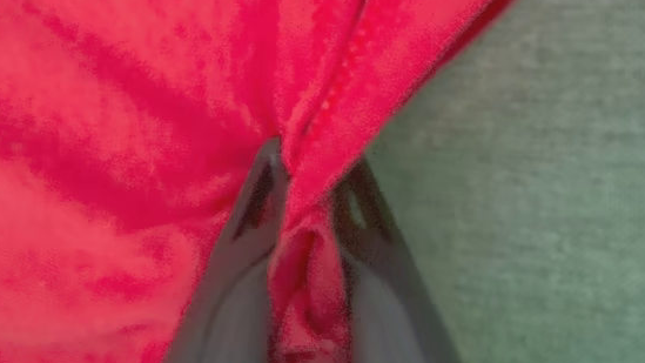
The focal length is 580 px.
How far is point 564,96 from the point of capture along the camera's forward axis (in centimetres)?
8.4

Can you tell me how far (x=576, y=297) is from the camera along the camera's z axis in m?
0.09

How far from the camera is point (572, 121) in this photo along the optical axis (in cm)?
8.5

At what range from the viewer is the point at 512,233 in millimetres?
92

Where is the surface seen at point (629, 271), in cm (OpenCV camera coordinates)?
(4.6, 1.3, 8.9)

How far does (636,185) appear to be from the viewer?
0.09 m

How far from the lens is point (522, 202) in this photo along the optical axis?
0.09 meters

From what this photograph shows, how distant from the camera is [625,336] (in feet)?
0.30

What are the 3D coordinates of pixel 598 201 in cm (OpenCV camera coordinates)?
(4.1, 0.3, 8.7)

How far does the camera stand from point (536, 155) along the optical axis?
0.09m

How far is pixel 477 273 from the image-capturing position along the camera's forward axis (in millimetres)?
95

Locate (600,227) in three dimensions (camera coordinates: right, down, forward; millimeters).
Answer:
(42, 7, 89)
